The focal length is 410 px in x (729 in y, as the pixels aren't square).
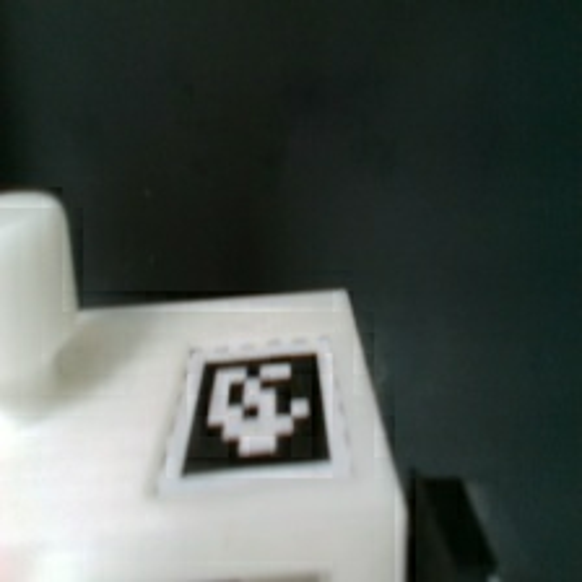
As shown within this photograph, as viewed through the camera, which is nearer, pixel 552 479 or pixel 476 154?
pixel 476 154

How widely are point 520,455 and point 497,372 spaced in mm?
24

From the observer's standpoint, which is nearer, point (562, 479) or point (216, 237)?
point (216, 237)

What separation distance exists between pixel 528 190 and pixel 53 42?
0.504ft

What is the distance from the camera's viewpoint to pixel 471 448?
15.8cm

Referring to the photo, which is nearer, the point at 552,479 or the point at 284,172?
the point at 284,172

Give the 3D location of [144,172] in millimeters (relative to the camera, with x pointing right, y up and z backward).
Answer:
(-49, 21, -133)

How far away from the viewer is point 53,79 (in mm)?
126

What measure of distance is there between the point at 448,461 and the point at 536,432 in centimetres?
3.4

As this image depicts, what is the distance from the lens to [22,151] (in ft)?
0.428

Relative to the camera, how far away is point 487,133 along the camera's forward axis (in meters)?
0.134

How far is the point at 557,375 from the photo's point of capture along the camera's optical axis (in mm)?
153

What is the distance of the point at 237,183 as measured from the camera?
0.135 meters

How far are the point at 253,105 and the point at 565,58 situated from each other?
99mm

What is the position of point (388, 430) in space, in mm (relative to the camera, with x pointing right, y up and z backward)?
(35, -31, -156)

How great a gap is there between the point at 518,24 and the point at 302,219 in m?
0.075

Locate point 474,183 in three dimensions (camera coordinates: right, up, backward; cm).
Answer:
(6.0, 1.9, -13.7)

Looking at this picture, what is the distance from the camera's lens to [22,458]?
0.059m

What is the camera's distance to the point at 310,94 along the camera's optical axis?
0.424 feet

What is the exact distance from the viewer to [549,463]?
16.1cm
